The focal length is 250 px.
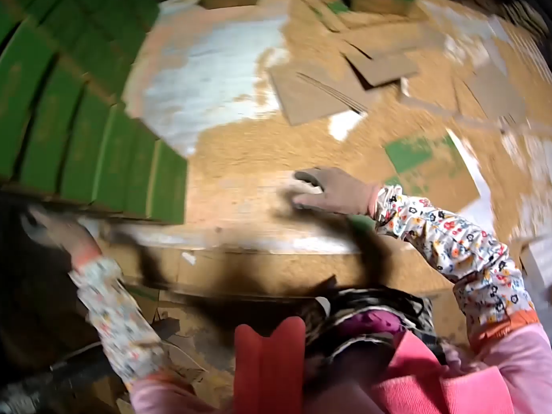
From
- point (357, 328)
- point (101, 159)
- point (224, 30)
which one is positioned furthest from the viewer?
point (224, 30)

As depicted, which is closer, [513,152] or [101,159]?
[101,159]

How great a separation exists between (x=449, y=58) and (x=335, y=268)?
85.8 centimetres

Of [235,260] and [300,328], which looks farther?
[235,260]

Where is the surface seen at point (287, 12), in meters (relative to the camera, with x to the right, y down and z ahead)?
(0.022, -0.795, 0.775)

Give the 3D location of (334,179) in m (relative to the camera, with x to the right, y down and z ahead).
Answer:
(0.085, -0.040, 0.351)

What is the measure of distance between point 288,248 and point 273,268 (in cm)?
12.0

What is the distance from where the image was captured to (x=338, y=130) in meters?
0.657

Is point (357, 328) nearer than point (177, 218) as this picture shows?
Yes

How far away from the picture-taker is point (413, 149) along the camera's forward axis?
62.1 centimetres

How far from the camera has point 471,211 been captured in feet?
1.877

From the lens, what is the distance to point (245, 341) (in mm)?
305

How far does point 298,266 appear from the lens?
27.58 inches

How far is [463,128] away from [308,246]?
65.6 centimetres

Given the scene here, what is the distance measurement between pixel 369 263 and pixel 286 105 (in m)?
0.515

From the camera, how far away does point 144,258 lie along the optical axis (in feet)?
2.641

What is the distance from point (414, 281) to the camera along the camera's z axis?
60.5cm

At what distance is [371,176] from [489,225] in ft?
1.453

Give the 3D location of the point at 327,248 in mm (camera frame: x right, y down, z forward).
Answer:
(133, 107, 624)

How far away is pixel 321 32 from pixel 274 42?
0.576ft

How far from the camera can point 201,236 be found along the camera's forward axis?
665 millimetres

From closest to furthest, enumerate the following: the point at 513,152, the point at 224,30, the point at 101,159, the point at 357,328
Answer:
the point at 357,328 → the point at 101,159 → the point at 513,152 → the point at 224,30

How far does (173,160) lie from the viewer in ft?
1.970
